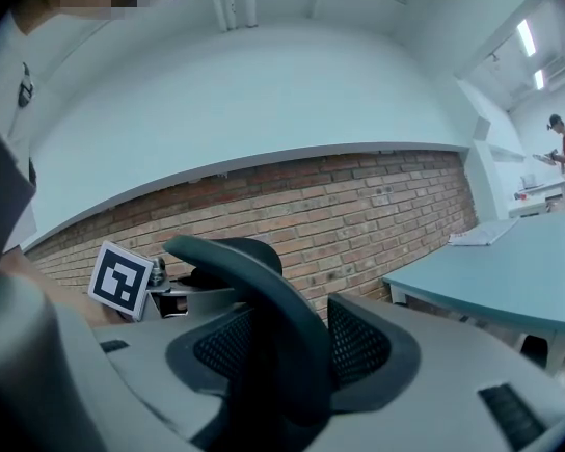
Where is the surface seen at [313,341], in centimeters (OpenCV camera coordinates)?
(1.7, 6.9, 8.1)

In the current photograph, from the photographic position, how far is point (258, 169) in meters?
0.720

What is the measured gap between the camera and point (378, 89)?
0.653 metres

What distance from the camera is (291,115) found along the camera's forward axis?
610 millimetres

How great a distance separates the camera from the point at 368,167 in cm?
74.5

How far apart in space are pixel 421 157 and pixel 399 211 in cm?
48.0

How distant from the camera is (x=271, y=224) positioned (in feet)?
2.301

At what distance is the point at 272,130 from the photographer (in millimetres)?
600

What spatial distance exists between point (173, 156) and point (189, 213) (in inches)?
10.55

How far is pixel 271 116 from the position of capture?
0.605 m

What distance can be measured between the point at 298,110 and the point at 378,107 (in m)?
0.476

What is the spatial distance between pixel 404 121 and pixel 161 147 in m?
1.295

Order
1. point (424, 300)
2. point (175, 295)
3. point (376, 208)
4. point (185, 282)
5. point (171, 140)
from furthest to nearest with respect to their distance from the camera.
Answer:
1. point (376, 208)
2. point (171, 140)
3. point (424, 300)
4. point (185, 282)
5. point (175, 295)

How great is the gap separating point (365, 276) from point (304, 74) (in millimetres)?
1122

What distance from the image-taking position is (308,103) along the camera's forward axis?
619mm

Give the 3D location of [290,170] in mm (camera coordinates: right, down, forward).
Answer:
(36, -266, 727)

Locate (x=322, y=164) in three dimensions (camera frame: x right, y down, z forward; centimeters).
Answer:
(20.0, -31.0, 73.7)

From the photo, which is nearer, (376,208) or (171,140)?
(171,140)

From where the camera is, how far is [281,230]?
0.701m

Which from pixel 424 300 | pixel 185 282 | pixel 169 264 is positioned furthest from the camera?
pixel 169 264

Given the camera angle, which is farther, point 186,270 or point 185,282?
point 186,270

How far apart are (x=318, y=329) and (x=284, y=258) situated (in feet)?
2.010
